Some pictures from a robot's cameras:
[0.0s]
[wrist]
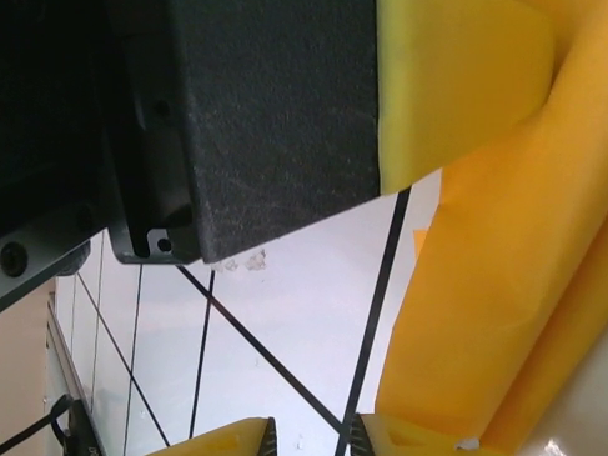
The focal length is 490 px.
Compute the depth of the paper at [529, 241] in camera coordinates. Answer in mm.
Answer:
roughly 86mm
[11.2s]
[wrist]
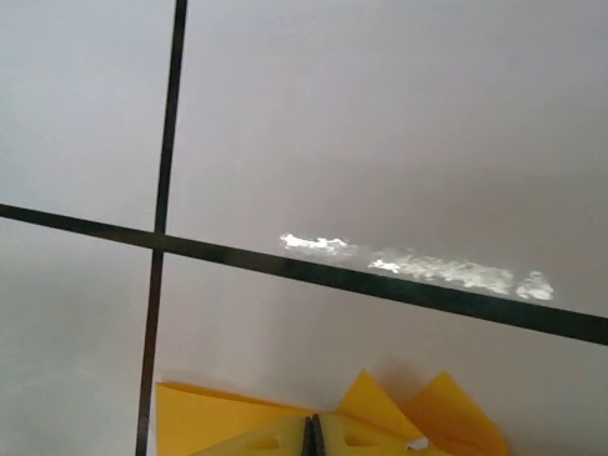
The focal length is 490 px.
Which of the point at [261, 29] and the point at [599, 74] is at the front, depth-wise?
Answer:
the point at [599, 74]
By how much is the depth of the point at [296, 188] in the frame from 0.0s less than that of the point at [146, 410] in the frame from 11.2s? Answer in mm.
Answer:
36mm
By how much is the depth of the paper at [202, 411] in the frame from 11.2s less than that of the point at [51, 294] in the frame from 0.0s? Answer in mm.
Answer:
515mm
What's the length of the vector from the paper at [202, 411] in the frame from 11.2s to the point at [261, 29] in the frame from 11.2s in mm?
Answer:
roughly 82mm
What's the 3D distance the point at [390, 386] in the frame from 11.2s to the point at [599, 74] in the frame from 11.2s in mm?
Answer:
roughly 59mm
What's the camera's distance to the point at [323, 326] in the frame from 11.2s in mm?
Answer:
roughly 93mm
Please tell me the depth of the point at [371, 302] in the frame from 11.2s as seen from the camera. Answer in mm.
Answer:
roughly 88mm
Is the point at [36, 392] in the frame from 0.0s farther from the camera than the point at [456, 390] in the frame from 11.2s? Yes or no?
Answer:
yes
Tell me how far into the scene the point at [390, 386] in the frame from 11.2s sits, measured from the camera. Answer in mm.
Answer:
roughly 86mm
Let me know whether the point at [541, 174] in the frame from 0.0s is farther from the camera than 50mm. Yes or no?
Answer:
yes
